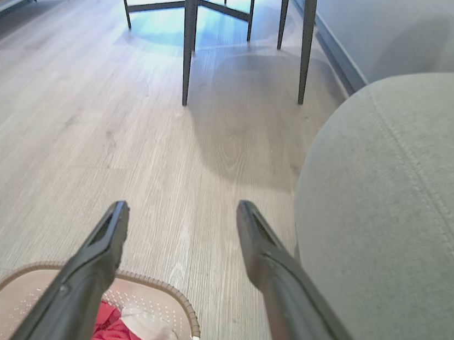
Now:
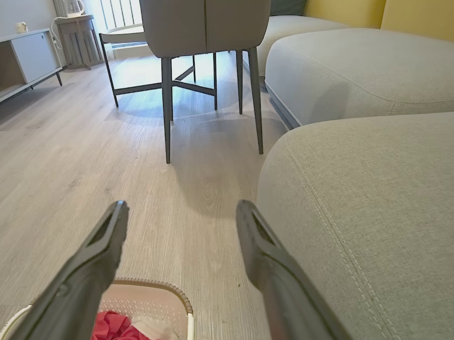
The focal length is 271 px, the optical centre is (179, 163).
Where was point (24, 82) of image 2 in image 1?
out of view
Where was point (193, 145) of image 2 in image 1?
[215, 85]
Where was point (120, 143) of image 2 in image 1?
[128, 75]
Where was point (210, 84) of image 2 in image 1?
[244, 8]
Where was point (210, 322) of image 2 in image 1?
[220, 321]
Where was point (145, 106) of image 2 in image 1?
[162, 30]
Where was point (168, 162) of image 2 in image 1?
[185, 104]
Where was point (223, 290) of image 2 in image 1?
[239, 280]
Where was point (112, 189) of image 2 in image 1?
[115, 133]
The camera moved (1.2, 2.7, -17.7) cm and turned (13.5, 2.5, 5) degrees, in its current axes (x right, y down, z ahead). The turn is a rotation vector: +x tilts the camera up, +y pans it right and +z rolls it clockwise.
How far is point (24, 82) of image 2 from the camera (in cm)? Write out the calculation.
Same point in image 1: out of view, so can't triangulate
Estimated depth ≈ 208.0 cm
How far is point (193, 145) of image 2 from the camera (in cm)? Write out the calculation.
Same point in image 1: (215, 85)
Lens distortion: small
Corrected for the turn = (215, 85) rotated by (-13.5, -2.5, -5) degrees = (198, 149)
Shift in x = 198 − 193 = 5 px, too small to triangulate
Estimated depth ≈ 123.5 cm
